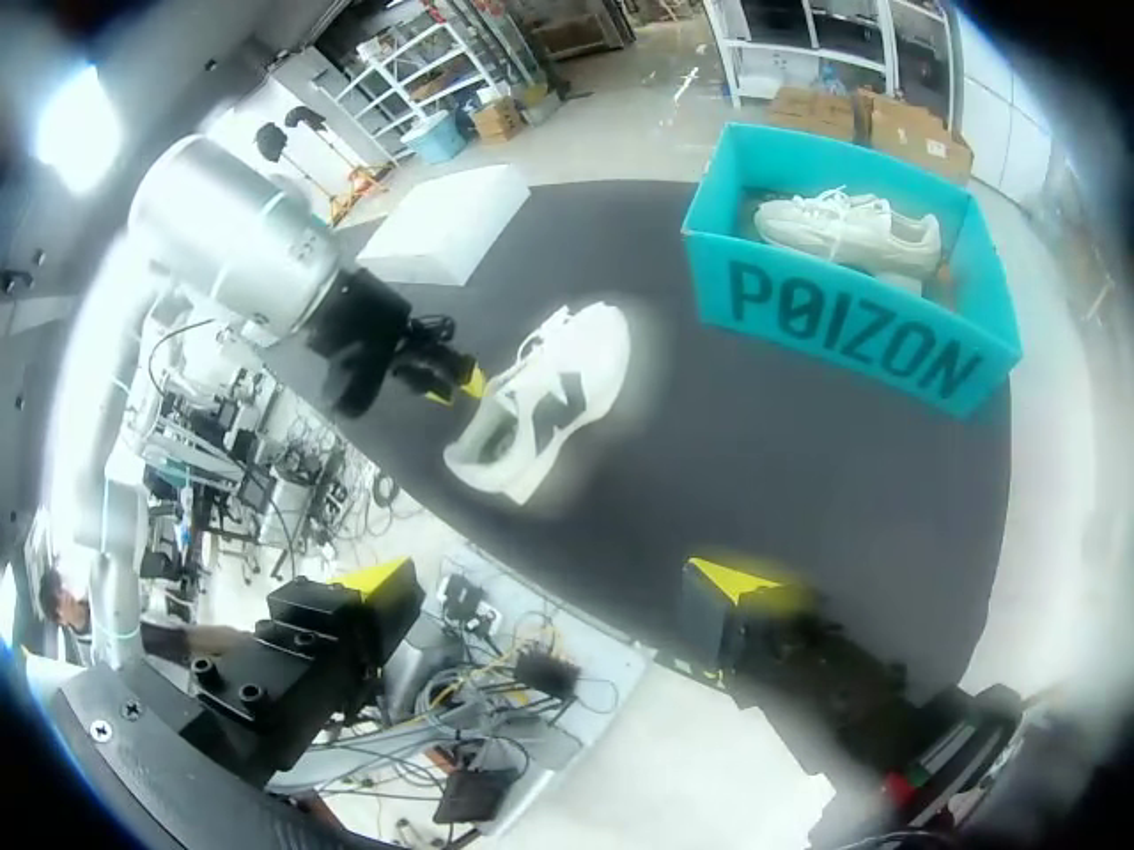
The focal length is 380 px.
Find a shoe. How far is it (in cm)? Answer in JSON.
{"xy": [539, 399], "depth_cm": 42.0}
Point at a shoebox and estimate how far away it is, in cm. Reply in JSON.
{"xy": [853, 339], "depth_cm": 30.2}
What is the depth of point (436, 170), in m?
3.073
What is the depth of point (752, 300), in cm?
36.0
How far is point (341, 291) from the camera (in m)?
0.242
